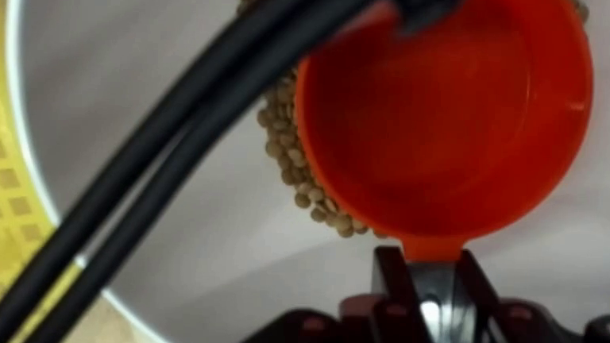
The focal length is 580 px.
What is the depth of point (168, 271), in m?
0.161
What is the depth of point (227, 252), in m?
0.178
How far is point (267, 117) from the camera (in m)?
0.187
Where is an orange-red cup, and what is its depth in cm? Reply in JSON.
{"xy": [445, 111], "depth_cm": 18.4}
